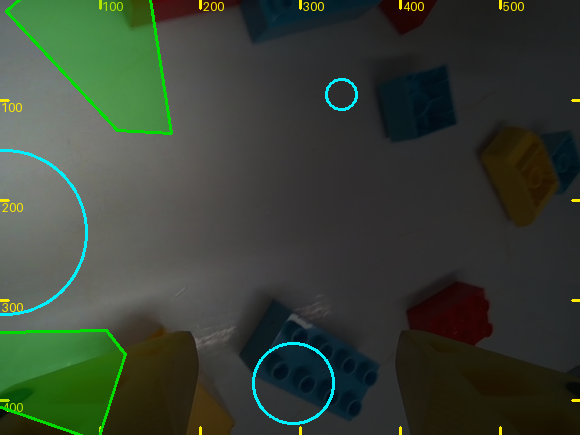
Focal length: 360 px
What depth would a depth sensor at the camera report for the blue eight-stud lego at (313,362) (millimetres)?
162
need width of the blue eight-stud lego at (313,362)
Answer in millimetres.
31
